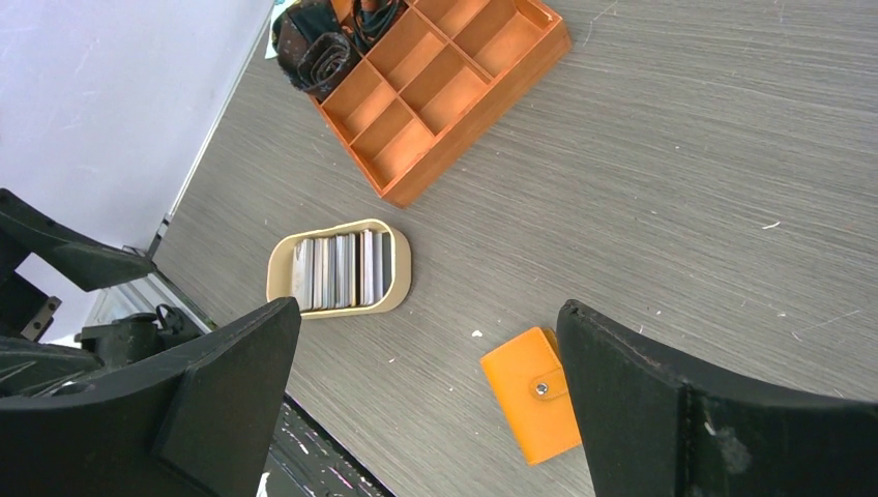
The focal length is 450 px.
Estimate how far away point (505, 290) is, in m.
0.457
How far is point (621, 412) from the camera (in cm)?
9.9
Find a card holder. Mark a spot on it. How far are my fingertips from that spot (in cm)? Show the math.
Where the fingertips would meet: at (424, 308), depth: about 14.9 cm
Card holder: at (522, 364), depth: about 41.0 cm
Ahead = object depth - fingertip depth = 41.0 - 14.9 = 26.1 cm
Right of the fingertips: about 8.4 cm
Down from the fingertips: about 8.3 cm
Straight-line distance = sqrt(ahead^2 + right^2 + down^2) = sqrt(26.1^2 + 8.4^2 + 8.3^2) = 28.6 cm
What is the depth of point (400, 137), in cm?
55.9
